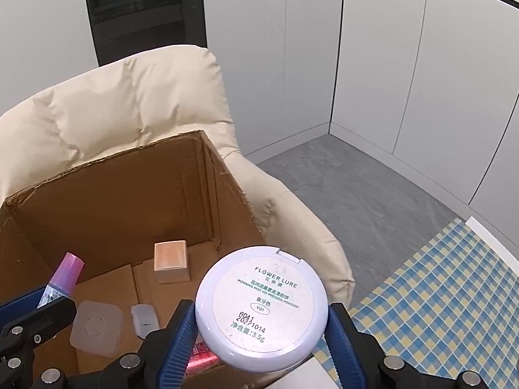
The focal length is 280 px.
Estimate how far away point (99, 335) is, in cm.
33.9
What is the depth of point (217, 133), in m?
0.493
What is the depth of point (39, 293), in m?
0.139
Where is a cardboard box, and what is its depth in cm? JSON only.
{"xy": [107, 210], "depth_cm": 34.8}
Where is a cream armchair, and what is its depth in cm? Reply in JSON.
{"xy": [147, 97], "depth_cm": 45.5}
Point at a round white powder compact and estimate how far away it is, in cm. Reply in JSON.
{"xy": [261, 302], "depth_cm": 11.1}
